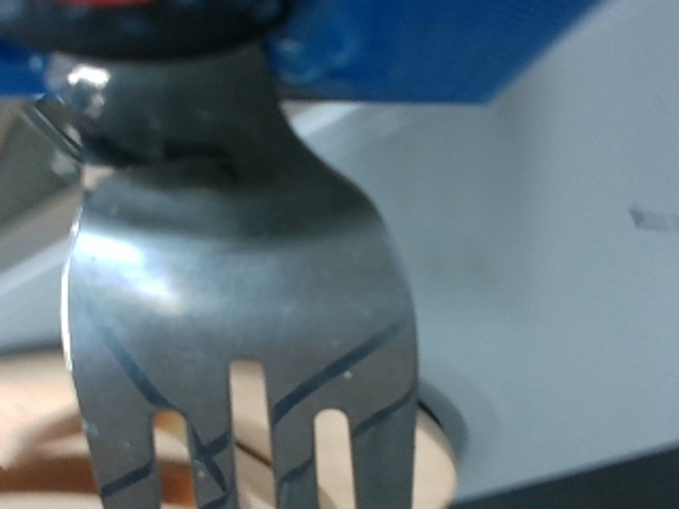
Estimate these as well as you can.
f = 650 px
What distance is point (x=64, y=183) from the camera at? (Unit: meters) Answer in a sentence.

The camera's distance to point (x=64, y=183) comes out to 0.293 meters.

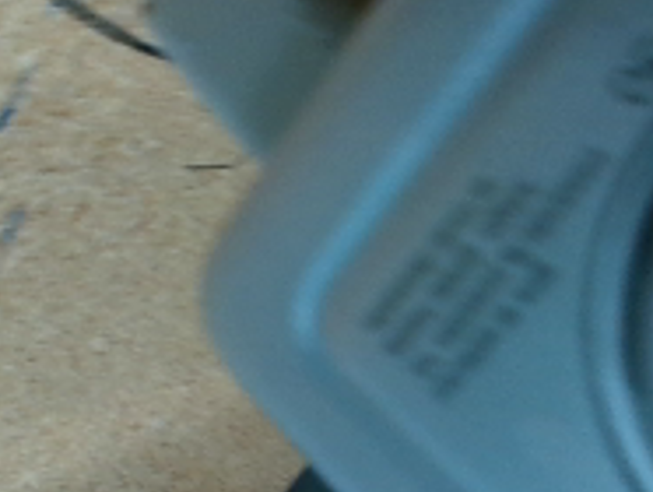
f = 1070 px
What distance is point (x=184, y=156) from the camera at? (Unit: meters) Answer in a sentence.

The camera's distance to point (x=184, y=156) comes out to 0.221 meters.

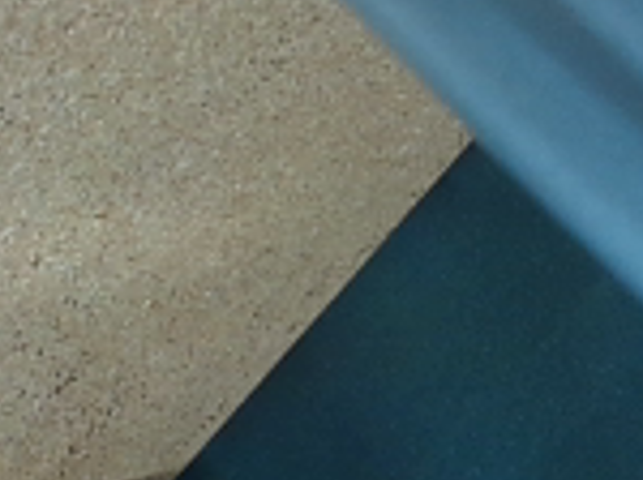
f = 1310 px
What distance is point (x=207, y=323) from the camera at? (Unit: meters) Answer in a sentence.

The camera's distance to point (x=207, y=323) comes out to 0.418 meters.

